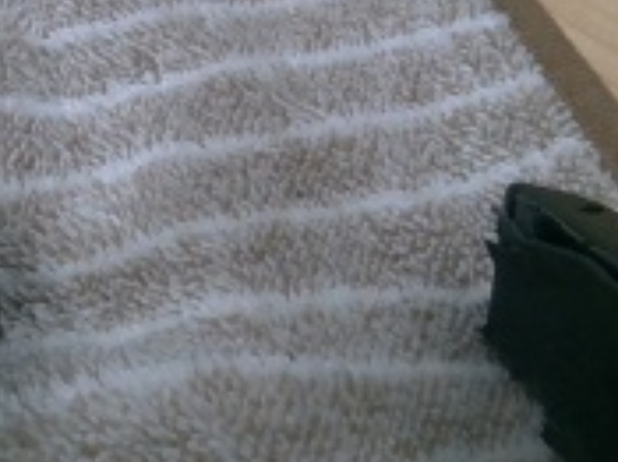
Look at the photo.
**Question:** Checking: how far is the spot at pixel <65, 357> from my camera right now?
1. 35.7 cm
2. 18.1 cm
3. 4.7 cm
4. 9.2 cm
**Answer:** 4

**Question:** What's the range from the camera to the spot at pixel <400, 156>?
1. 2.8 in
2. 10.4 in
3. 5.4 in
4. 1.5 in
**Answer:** 3

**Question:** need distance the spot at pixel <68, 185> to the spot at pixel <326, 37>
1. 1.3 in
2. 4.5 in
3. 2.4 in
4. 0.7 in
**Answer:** 3

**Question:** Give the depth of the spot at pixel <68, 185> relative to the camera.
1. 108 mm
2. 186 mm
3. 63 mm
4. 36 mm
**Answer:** 1

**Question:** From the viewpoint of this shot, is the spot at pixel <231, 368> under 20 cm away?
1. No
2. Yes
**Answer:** 2

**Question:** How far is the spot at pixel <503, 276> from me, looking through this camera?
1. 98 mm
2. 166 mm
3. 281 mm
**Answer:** 1

